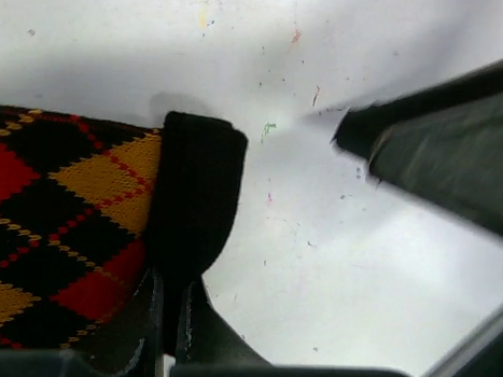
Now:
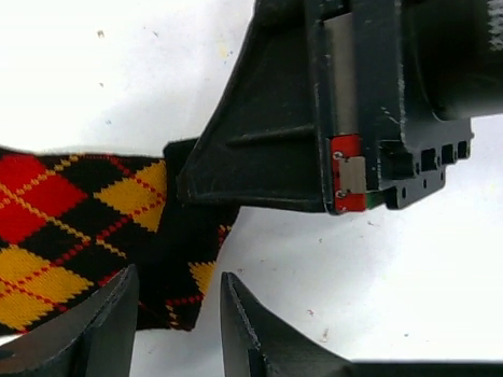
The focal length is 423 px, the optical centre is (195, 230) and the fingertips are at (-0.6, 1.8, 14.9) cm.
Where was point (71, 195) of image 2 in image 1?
[15, 174]
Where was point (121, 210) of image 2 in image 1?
[85, 198]
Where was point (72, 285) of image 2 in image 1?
[11, 304]
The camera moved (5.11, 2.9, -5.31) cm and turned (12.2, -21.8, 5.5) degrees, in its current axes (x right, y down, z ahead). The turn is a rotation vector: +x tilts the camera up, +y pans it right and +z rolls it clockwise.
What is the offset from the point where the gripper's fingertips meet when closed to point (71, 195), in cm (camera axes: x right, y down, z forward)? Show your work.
Match in image 1: (15, 174)
Lens distortion: small
With the camera's turn undone = (15, 174) rotated by (-12.2, 21.8, -5.5) degrees = (186, 275)
Shift in x = 186 - 71 = 115 px
Pixels from centre = 186 - 195 = -9 px
Depth = (focal length * move right - pixels from centre * move ahead) / shift = (423 * 5.11 - (-9) * (-5.31)) / 115 = (2161.53 - 47.79) / 115 = 2113.74 / 115 = 18.4 cm
Right of the camera = (x - centre x) * depth / focal length = (71 - 195) * 18.4 / 423 = -5.4 cm
Down from the camera = (y - centre y) * depth / focal length = (195 - 230) * 18.4 / 423 = -1.5 cm
From the fingertips = (right, down, depth) - fingertips = (-5.4, -1.5, 18.4) - (-0.6, 1.8, 14.9) = (-4.8, -3.3, 3.5) cm
Between the fingers? no
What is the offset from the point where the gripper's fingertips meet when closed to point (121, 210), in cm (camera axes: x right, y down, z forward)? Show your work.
Match in image 1: (85, 198)
Lens distortion: small
With the camera's turn undone = (85, 198) rotated by (-12.2, 21.8, -5.5) degrees = (251, 292)
Shift in x = 251 - 121 = 130 px
Pixels from centre = 251 - 195 = 56 px
Depth = (focal length * move right - pixels from centre * move ahead) / shift = (423 * 5.11 - 56 * (-5.31)) / 130 = (2161.53 - (-297.36)) / 130 = 2458.89 / 130 = 18.9 cm
Right of the camera = (x - centre x) * depth / focal length = (121 - 195) * 18.9 / 423 = -3.3 cm
Down from the camera = (y - centre y) * depth / focal length = (210 - 230) * 18.9 / 423 = -0.9 cm
From the fingertips = (right, down, depth) - fingertips = (-3.3, -0.9, 18.9) - (-0.6, 1.8, 14.9) = (-2.7, -2.7, 4.0) cm
Between the fingers? no
